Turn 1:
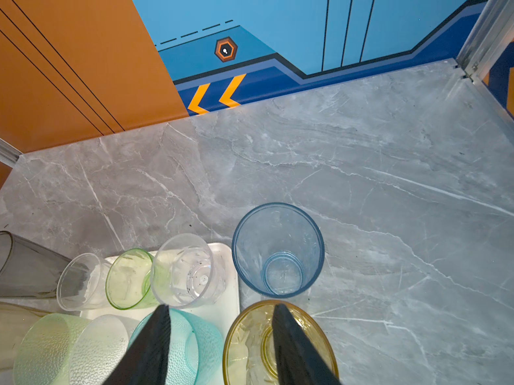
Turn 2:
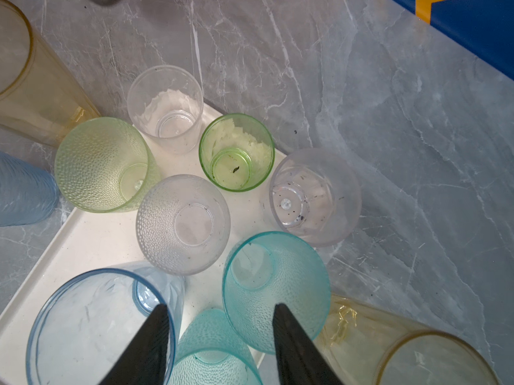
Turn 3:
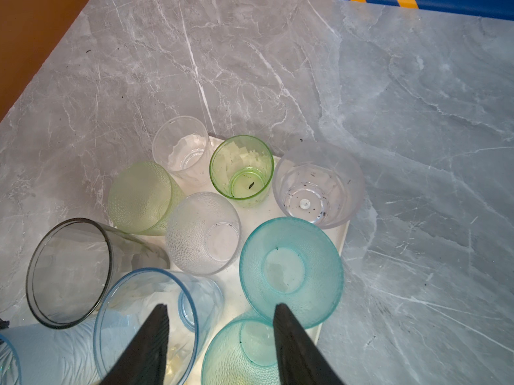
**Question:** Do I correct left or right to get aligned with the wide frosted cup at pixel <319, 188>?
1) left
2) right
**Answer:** 2

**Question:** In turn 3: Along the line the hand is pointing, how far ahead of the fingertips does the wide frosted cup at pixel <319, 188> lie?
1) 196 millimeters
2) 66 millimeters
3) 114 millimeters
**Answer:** 1

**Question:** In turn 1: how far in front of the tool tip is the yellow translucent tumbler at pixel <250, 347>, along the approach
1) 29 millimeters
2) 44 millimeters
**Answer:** 2

